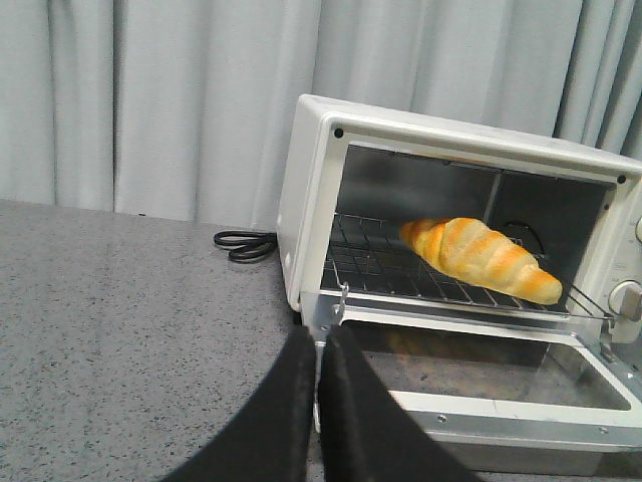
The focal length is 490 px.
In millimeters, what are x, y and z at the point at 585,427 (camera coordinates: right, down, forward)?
(179, 140, 339)

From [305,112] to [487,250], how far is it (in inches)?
8.56

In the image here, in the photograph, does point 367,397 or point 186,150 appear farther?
point 186,150

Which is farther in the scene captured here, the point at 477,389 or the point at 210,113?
the point at 210,113

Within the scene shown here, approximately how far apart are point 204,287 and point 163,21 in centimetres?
33.7

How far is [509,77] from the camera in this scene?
72.4 cm

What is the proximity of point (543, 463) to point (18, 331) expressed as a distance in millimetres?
394

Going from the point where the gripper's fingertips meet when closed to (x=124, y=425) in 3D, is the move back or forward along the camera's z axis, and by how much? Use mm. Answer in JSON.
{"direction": "forward", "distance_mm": 198}

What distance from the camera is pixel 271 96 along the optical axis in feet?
2.184

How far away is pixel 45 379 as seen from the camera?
0.342m

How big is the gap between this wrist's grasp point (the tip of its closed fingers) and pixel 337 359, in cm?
2.4

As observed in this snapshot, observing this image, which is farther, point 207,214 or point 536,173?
point 207,214

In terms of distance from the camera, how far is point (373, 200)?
671 millimetres

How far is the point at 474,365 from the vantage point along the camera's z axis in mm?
456

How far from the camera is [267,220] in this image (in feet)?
2.320

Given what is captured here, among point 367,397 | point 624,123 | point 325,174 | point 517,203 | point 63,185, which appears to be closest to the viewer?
point 367,397

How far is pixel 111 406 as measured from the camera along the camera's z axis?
0.328 m

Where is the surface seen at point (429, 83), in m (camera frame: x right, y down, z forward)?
(0.156, -0.197, 0.715)

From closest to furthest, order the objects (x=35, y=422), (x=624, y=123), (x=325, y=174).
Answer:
(x=35, y=422) < (x=325, y=174) < (x=624, y=123)

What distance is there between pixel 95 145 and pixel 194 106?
0.438ft

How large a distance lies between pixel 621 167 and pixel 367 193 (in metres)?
0.305

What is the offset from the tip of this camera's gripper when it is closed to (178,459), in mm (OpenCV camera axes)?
(-85, 109, 181)

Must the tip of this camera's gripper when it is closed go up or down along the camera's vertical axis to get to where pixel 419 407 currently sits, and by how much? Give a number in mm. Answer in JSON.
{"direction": "down", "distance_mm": 90}

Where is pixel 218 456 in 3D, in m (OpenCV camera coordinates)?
(-0.013, 0.030, 0.064)

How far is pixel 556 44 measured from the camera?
2.354 ft

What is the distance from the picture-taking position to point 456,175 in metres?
0.664

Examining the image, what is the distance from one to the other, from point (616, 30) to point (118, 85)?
0.689m
